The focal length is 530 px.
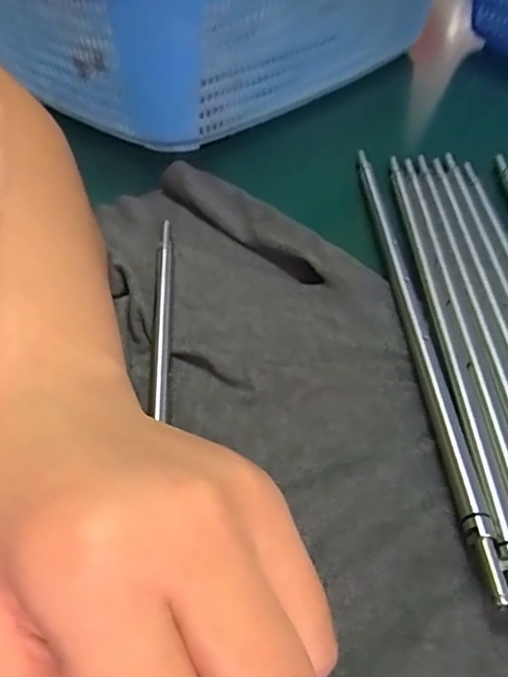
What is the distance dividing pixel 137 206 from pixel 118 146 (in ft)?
0.289

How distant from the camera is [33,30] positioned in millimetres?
346

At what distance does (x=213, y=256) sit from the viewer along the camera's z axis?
0.884 ft

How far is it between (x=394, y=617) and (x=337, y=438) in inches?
2.54

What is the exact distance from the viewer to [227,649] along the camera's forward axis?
81mm

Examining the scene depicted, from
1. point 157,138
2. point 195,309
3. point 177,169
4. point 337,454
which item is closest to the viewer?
point 337,454

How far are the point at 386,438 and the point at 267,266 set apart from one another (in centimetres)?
11.2

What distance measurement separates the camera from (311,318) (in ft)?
0.768

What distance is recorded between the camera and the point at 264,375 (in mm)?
205

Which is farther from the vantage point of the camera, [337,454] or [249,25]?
[249,25]

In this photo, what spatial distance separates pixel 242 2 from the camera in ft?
1.054

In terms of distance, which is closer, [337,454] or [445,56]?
[337,454]

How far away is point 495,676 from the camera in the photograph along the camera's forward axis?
124 millimetres

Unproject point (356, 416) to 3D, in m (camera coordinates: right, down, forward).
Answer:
(0.037, 0.030, 0.193)

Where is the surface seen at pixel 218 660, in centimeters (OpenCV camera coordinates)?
(-0.6, 5.5, 8.0)

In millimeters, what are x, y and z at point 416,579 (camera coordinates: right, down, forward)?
(47, 69, 143)

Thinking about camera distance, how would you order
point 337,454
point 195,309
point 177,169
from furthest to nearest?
point 177,169 → point 195,309 → point 337,454

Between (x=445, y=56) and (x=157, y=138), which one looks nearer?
(x=157, y=138)

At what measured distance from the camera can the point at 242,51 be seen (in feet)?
1.114

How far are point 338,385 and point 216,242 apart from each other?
4.30 inches

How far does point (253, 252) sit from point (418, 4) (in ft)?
0.823

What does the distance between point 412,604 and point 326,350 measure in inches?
4.26

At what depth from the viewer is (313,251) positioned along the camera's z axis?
10.13 inches
